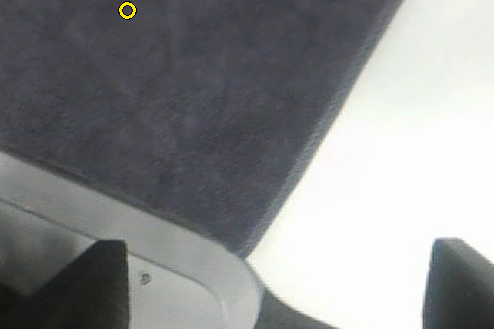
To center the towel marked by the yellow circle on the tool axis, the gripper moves 5.8 centimeters to the left and 2.6 centimeters up.
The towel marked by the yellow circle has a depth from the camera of 25.1 centimeters.
